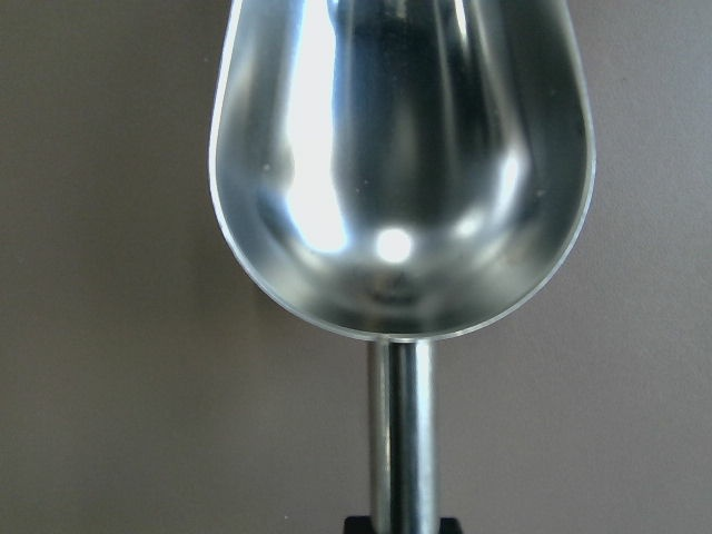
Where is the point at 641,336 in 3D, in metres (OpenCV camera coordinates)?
(0.110, 0.028, 0.199)

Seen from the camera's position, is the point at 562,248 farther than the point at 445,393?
No

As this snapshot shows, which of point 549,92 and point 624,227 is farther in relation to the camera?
point 624,227

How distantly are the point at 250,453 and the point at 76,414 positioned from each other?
71 millimetres

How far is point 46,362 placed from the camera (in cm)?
20.3

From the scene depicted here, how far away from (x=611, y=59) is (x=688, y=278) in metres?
0.088

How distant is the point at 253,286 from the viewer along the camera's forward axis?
0.653 ft

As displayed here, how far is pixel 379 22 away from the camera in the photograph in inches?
5.42

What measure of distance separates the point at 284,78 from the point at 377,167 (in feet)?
0.109

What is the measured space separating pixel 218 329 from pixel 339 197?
0.308 feet

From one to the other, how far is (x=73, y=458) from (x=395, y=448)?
0.161 m

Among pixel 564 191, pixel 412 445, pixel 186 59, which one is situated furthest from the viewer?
pixel 186 59

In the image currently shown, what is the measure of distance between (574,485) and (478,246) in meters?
0.133

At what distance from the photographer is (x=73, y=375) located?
8.01 inches

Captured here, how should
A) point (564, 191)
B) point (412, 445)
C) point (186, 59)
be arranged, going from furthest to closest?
point (186, 59), point (564, 191), point (412, 445)

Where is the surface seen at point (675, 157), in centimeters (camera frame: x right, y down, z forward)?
(11.9, -4.0, 19.1)

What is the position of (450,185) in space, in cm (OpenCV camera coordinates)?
(2.4, -2.1, 13.4)

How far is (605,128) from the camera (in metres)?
0.191

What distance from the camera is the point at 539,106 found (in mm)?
137

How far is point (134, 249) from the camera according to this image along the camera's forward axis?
0.647 ft

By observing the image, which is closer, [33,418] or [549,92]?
[549,92]

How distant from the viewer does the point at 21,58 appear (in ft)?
0.622

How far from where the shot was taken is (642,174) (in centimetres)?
19.2
